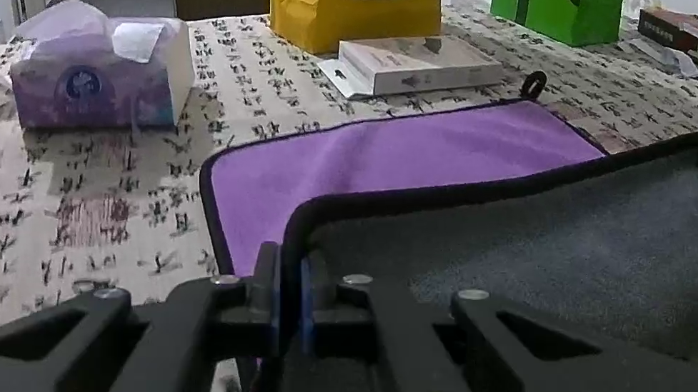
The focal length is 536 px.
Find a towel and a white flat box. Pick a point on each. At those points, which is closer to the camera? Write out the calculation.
Towel: pixel (395, 164), depth ≈ 33.6 cm
White flat box: pixel (416, 66), depth ≈ 44.5 cm
Compare the depths: 33.6 < 44.5
Closer to the camera: towel
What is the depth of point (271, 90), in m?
0.46
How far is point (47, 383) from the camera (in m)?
0.06
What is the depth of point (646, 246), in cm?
20.9
